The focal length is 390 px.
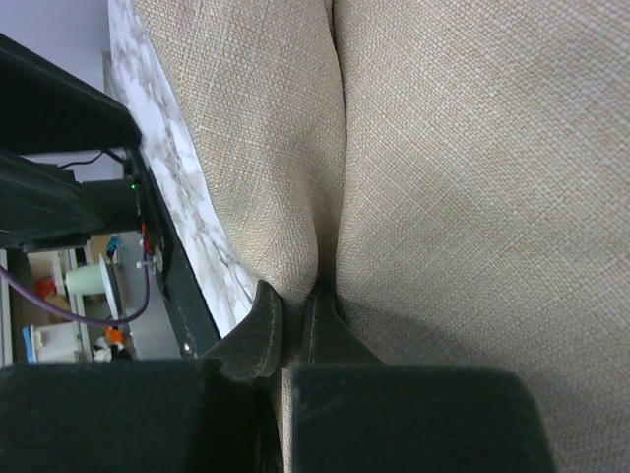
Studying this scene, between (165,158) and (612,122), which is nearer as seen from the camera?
(612,122)

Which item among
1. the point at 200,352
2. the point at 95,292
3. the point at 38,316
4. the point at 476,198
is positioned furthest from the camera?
the point at 38,316

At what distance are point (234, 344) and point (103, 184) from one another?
1.348 feet

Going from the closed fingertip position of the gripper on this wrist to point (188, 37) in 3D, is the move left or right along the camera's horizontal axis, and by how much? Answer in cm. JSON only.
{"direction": "left", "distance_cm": 2.8}

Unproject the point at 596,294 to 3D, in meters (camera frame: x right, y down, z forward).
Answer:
(0.056, 0.011, 0.077)

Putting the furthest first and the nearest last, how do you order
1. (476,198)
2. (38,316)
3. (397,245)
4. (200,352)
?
1. (38,316)
2. (200,352)
3. (397,245)
4. (476,198)

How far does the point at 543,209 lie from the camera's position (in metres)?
0.082

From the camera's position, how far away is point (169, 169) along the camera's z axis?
35.4 cm

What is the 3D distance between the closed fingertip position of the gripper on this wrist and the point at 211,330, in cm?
19.9

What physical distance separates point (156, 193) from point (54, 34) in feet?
1.085

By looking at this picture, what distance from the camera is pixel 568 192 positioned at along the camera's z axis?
0.078m

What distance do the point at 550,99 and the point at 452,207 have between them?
33mm

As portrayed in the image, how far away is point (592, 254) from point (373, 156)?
0.207 feet

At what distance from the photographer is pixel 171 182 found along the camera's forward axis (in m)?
0.354

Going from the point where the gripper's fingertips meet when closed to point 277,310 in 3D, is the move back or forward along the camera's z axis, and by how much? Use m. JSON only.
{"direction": "back", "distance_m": 0.038}

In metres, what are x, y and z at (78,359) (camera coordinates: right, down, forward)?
(-1.143, 0.575, 1.824)

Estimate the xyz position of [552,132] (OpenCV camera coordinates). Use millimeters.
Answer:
(48, -22, 79)

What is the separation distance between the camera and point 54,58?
22.15 inches

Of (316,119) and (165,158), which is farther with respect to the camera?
(165,158)

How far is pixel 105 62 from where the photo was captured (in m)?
0.589

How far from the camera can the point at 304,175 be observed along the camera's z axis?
12.1 centimetres

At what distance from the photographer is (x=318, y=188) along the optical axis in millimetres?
126

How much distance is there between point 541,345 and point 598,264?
0.023m

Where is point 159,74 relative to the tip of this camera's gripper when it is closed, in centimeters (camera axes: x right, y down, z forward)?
(-13.0, -16.1, 18.1)

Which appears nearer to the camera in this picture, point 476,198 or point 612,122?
point 612,122

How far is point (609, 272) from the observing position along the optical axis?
0.243 ft

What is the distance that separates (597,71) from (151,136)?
1.327 feet
